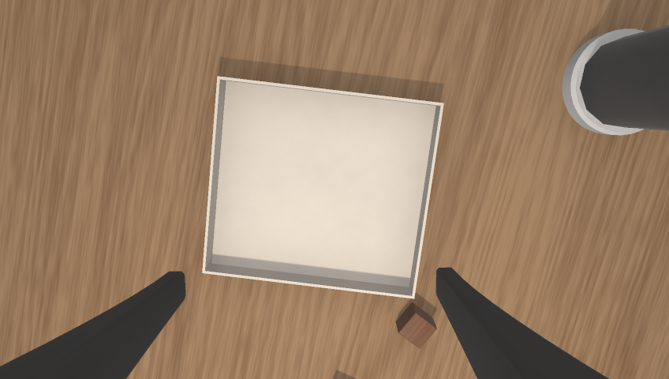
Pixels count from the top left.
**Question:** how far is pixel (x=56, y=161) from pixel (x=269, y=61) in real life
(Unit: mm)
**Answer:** 223

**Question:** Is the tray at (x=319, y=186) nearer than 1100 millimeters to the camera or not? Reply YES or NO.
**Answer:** YES

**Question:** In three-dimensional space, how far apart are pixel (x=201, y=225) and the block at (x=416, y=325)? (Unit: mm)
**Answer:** 223

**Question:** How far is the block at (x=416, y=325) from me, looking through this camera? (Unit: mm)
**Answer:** 453

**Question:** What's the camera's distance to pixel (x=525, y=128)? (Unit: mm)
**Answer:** 447

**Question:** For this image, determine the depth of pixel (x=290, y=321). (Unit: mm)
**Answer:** 482

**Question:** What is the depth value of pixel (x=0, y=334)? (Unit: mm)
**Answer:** 492

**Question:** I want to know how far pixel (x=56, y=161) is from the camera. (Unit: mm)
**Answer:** 462

